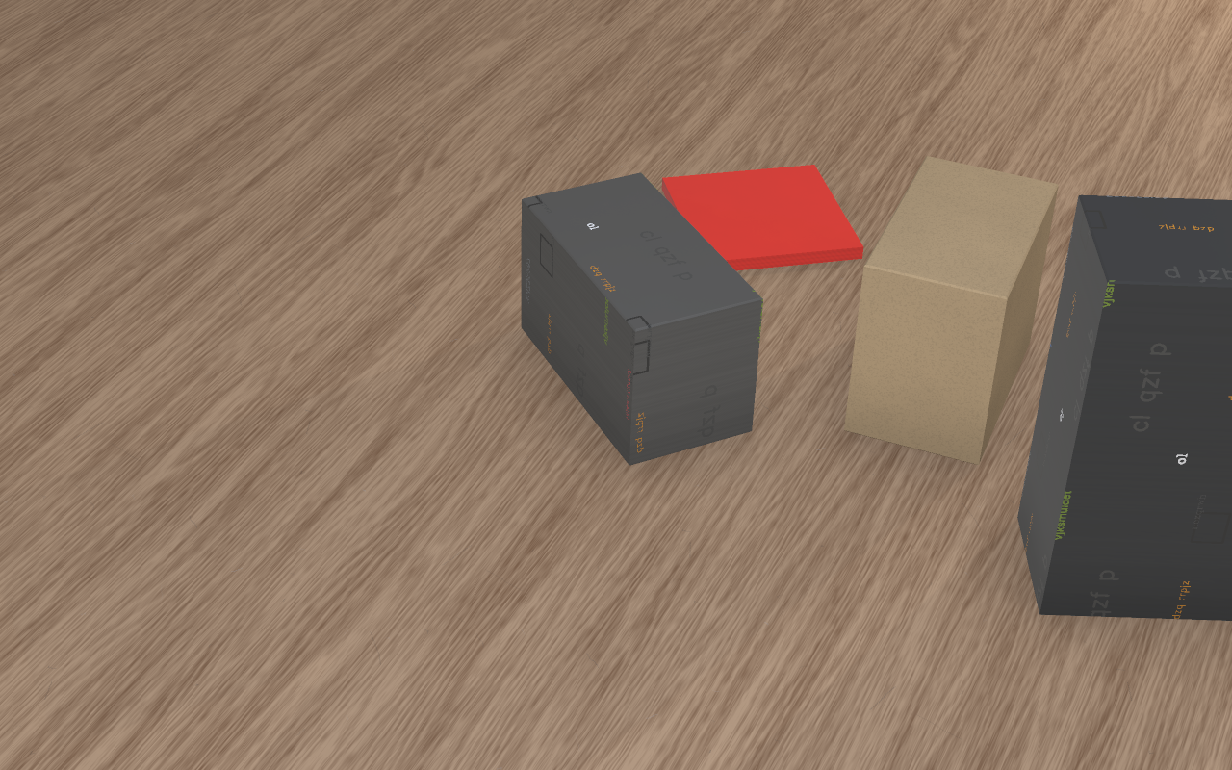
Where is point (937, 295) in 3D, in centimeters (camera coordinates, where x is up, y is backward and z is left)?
(4.0, -91.2, -14.4)

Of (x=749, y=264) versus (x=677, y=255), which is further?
(x=749, y=264)

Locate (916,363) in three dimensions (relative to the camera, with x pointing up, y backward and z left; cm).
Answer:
(1.0, -93.7, -13.8)

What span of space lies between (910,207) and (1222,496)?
211mm

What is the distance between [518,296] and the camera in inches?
41.68

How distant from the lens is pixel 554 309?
0.985 metres

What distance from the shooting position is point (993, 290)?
35.61 inches

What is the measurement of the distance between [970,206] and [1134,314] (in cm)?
19.3

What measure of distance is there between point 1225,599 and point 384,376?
405 mm

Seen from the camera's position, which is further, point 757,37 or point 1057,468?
point 757,37

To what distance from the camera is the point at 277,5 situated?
4.350 ft

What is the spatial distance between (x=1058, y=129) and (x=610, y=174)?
10.87 inches

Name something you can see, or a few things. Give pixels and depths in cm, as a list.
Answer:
- box (948, 308): 91.4 cm

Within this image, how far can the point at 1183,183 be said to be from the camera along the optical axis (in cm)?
117.5

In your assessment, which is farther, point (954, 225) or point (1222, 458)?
point (954, 225)

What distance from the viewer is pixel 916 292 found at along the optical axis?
916 millimetres

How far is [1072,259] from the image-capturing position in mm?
832

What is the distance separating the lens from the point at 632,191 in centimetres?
99.9
